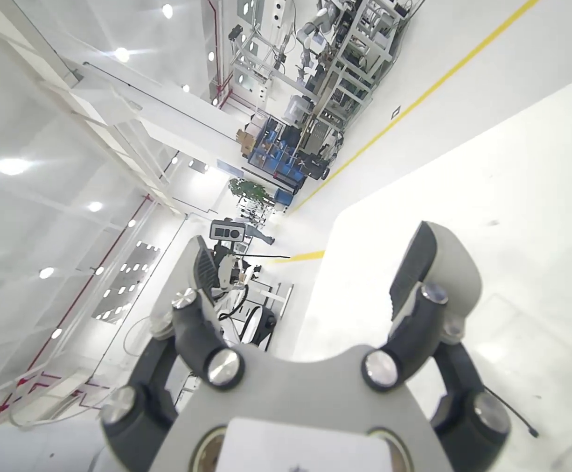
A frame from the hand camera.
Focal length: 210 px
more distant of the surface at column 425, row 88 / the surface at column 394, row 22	surface at column 394, row 22
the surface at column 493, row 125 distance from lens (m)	1.04
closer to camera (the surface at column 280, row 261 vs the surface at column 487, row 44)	surface at column 487, row 44
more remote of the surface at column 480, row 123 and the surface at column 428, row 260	surface at column 480, row 123
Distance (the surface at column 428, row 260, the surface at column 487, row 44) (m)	2.36
